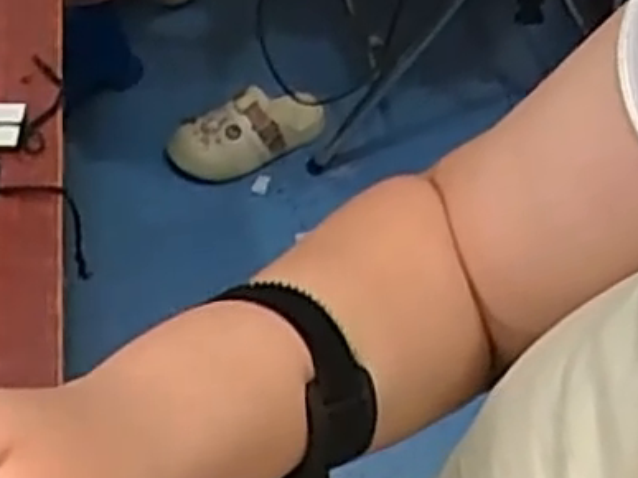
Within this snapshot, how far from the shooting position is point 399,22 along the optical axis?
4.464 ft

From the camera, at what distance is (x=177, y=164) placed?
1.522 metres

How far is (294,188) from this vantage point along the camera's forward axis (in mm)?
1539

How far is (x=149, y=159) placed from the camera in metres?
1.571

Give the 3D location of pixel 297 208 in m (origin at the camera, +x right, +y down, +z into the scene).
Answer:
(-0.032, -0.045, 1.511)

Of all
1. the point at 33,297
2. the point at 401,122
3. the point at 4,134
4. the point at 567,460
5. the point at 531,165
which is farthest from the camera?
the point at 401,122

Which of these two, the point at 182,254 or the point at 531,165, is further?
the point at 182,254

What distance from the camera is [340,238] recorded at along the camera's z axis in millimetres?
399

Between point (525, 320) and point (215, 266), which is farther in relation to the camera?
point (215, 266)

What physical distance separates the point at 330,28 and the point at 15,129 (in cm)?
112.3

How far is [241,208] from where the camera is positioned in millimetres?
1511

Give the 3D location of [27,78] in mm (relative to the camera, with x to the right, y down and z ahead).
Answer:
(-171, -94, 603)

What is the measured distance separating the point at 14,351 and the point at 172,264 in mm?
955

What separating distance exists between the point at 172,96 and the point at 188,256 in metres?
0.347

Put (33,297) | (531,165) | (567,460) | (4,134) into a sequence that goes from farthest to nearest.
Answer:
(4,134) > (33,297) > (531,165) > (567,460)

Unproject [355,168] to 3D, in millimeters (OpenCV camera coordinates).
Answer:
(56, -109, 1613)

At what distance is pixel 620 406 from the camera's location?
0.269 meters

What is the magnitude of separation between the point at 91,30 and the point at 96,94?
11.1cm

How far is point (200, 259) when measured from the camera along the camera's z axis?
57.03 inches

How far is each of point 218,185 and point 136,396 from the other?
1.263 meters

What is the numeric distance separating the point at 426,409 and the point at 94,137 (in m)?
1.233

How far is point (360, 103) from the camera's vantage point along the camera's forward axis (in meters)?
1.482

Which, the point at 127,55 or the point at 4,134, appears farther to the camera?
the point at 127,55
